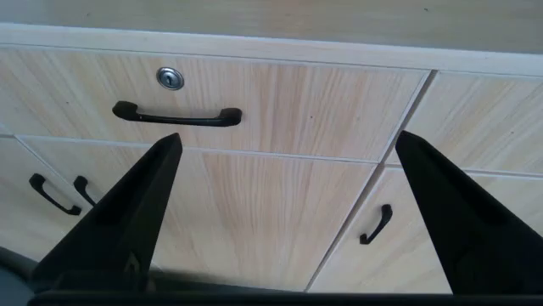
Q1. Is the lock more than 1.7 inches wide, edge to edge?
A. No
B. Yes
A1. A. No

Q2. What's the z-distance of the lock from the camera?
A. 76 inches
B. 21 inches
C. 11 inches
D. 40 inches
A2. C. 11 inches

